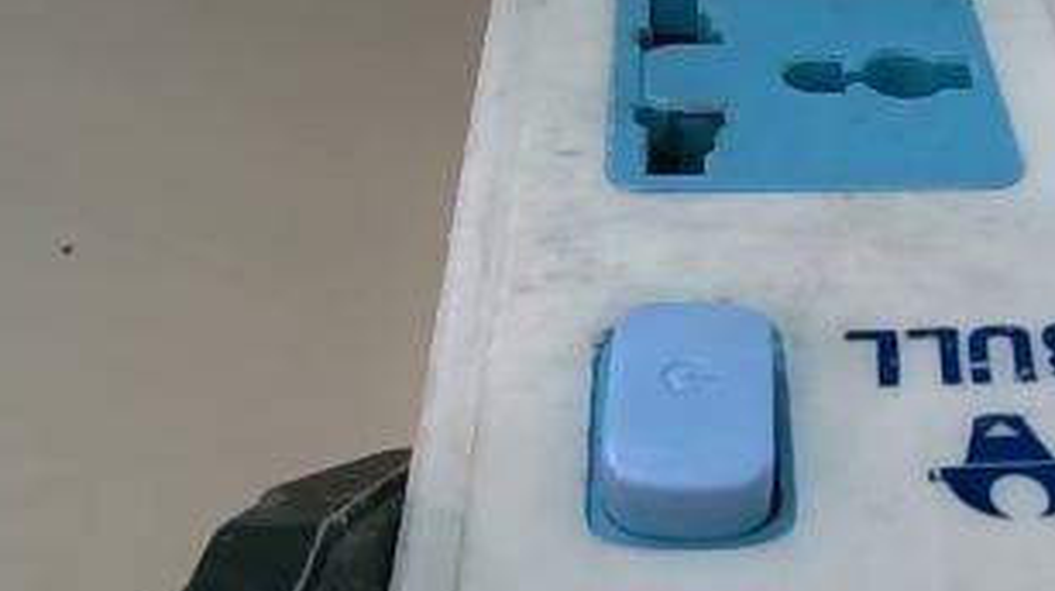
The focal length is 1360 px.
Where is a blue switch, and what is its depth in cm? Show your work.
Pixel: (682, 420)
Endpoints: (599, 422), (778, 422)
Size in pixels = 778 − 599 = 179 px
Real size ≈ 1.0 cm
Depth = focal length × real size / size in pixels = 1360 × 1.0 / 179 = 7.6 cm
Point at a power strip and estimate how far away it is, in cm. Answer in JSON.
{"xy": [829, 201], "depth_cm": 9.9}
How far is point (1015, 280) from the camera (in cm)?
9.3
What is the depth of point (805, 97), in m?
0.108
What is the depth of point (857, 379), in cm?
8.6
